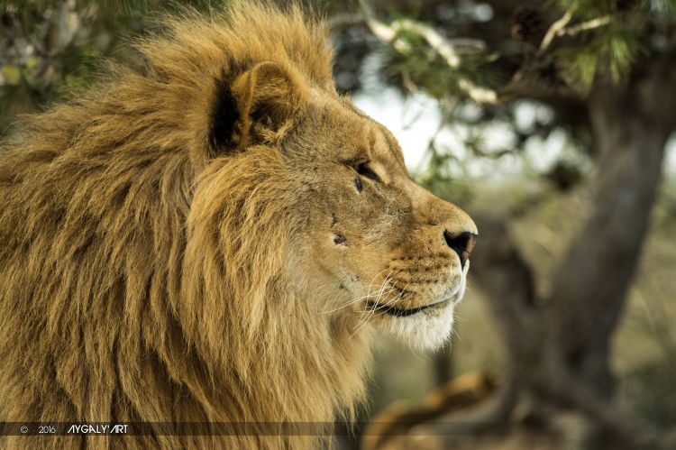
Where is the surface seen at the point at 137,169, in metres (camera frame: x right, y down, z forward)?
(-0.67, -0.18, 5.01)

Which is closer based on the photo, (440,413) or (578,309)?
(578,309)

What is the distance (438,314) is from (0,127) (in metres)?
2.19

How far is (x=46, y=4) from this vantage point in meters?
6.58

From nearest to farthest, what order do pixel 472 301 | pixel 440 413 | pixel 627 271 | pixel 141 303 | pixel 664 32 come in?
pixel 141 303, pixel 664 32, pixel 627 271, pixel 440 413, pixel 472 301

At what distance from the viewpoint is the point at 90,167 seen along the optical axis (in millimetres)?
4977

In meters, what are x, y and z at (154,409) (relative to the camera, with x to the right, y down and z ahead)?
(-0.59, 0.59, 4.77)

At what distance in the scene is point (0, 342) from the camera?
473cm

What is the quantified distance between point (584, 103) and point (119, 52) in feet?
26.9

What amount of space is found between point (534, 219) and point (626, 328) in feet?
10.6

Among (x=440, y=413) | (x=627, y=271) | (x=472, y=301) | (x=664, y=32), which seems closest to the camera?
(x=664, y=32)

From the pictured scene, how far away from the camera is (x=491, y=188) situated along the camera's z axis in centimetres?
2233

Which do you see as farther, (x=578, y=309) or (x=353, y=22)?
(x=578, y=309)

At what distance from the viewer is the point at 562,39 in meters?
8.65

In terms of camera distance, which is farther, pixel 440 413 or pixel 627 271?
pixel 440 413

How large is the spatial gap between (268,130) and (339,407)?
1.28m

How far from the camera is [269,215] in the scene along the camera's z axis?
4918 millimetres

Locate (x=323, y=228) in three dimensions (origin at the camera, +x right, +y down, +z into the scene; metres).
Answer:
(-0.05, 0.01, 5.04)

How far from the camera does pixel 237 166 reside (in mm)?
4898

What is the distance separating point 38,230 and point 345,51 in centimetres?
808

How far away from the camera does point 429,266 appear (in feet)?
16.8

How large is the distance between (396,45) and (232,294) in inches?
121

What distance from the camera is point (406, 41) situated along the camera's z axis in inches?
302
